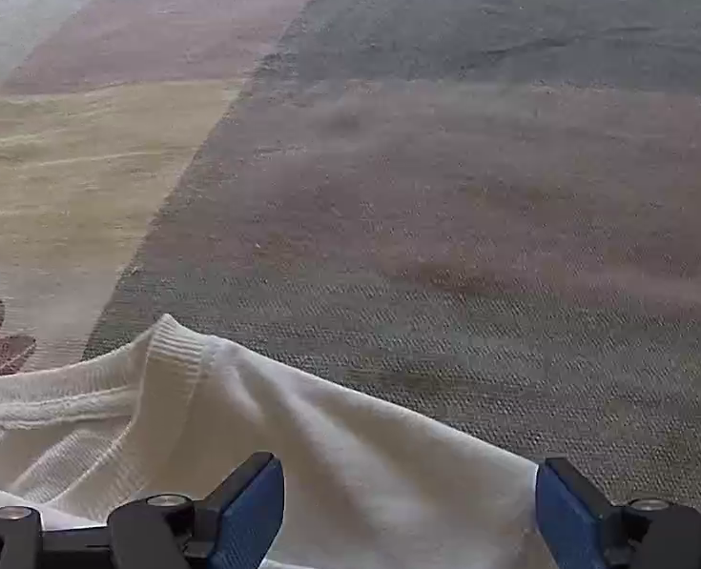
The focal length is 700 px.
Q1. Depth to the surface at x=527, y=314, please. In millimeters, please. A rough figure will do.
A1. 210

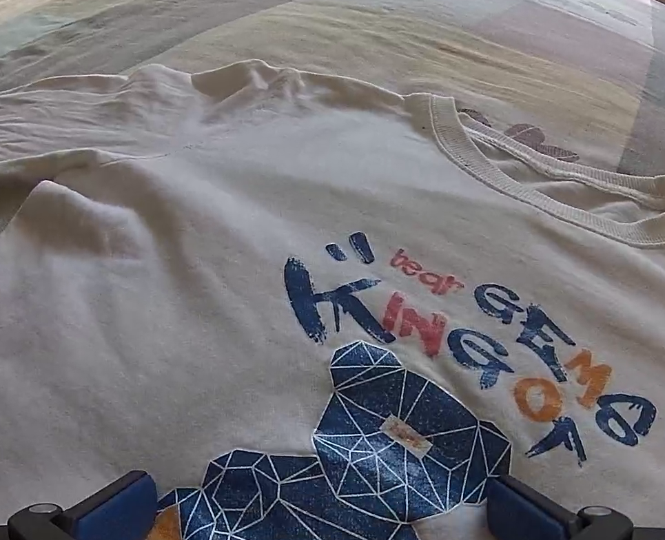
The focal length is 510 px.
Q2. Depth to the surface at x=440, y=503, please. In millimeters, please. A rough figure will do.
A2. 135

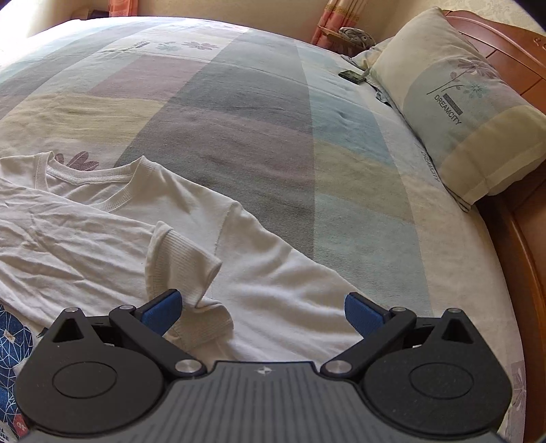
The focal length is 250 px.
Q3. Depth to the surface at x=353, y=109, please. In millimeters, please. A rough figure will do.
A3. 519

